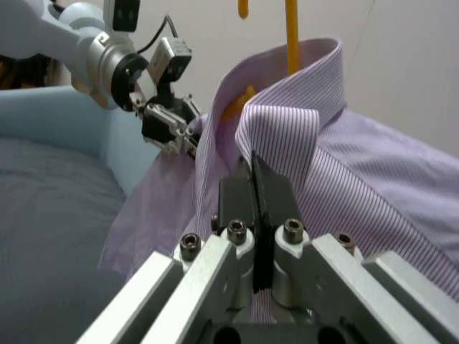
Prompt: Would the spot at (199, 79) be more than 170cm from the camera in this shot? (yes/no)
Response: No.

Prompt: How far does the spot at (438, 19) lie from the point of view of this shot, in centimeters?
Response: ~52.9cm.

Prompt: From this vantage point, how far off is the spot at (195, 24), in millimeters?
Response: ~1026mm.

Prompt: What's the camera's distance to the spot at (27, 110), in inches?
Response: ~45.9in.

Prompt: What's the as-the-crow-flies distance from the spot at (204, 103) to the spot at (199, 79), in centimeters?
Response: ~9.1cm.

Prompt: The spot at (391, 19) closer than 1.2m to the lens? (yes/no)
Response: Yes.

